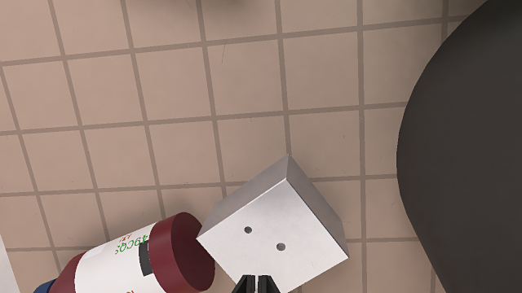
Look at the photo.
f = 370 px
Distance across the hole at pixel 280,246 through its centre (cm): 0.5
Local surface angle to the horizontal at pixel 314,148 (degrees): 0
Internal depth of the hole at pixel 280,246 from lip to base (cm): 0.5
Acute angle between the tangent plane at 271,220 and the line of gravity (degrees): 90
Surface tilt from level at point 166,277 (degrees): 3
